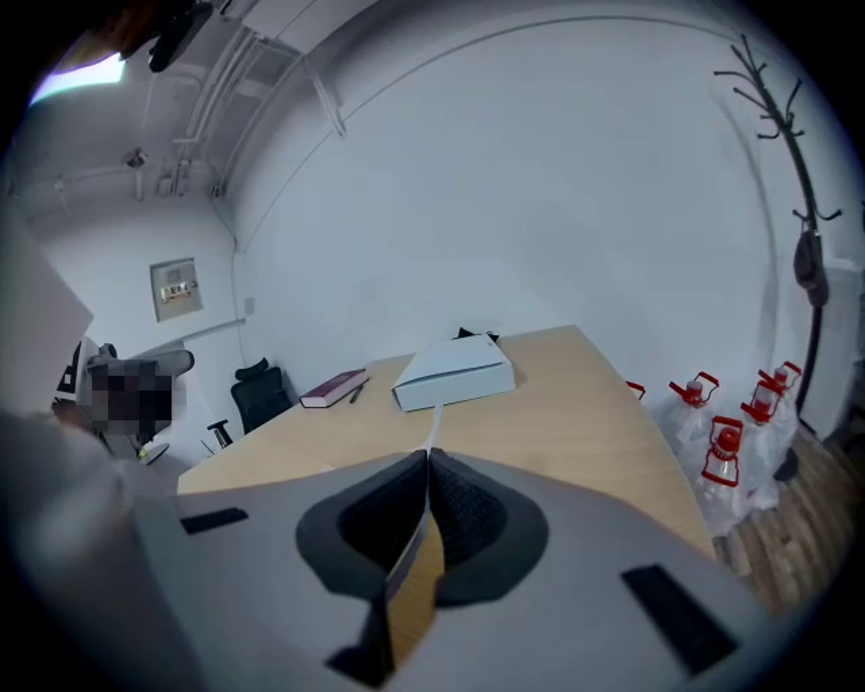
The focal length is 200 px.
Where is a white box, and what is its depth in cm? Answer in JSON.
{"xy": [461, 368], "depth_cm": 38.7}
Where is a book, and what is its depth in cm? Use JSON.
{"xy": [329, 392], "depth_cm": 60.8}
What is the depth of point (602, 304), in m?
0.585
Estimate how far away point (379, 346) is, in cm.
107.6
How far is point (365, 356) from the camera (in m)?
1.148
